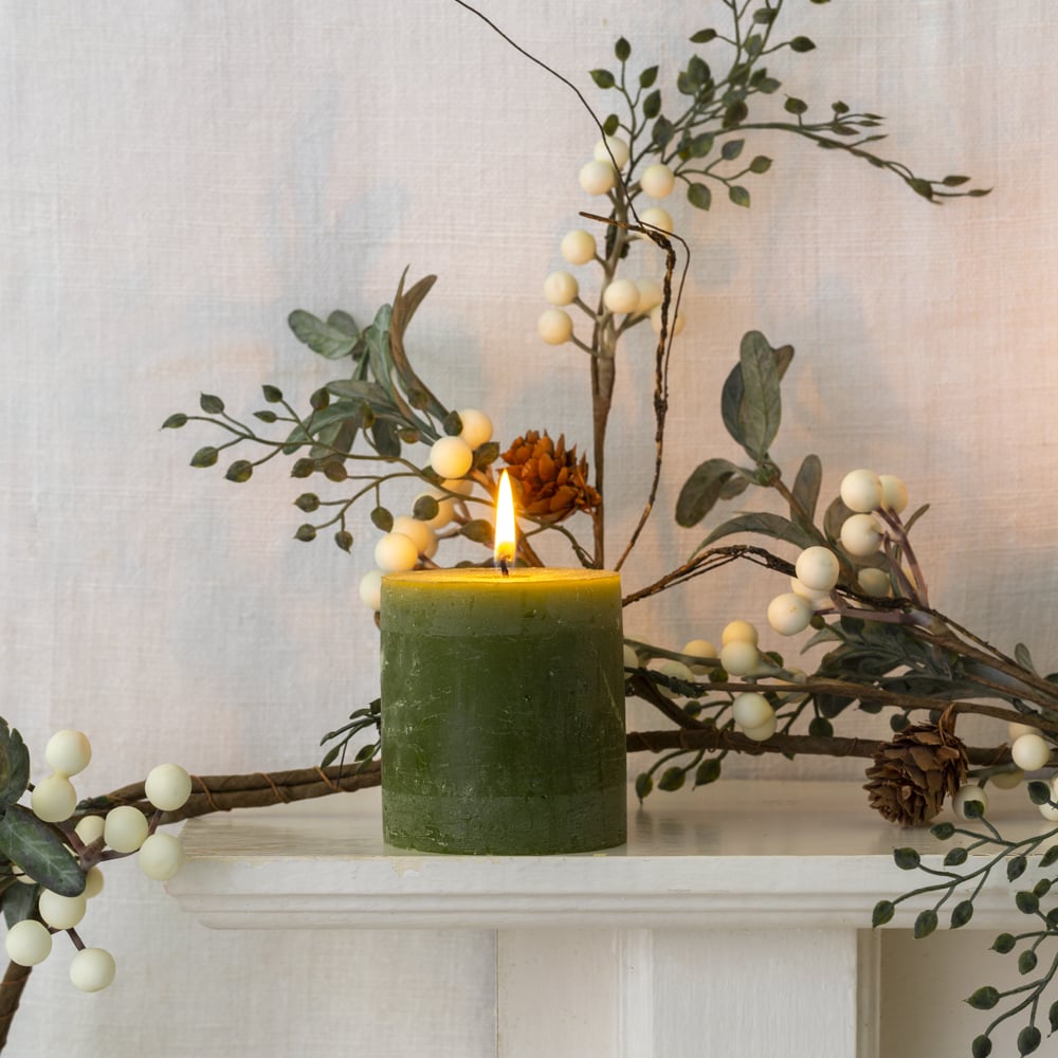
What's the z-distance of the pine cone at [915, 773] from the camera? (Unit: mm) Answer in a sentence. The distance from the camera to the pine cone at [915, 773] is 706 millimetres.
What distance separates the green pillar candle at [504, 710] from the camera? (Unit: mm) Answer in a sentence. The camera sees the green pillar candle at [504, 710] at a depth of 657 millimetres.
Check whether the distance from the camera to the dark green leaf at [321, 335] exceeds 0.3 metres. yes
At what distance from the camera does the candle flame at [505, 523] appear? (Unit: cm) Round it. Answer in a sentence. From the viewpoint of this photo, the candle flame at [505, 523] is 68 centimetres away.
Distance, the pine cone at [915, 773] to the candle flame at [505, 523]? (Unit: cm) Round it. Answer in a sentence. Taking depth into account, the pine cone at [915, 773] and the candle flame at [505, 523] are 17 centimetres apart.
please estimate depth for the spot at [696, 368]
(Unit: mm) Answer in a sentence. Relative to the camera, the spot at [696, 368] sits at a depth of 848 millimetres.
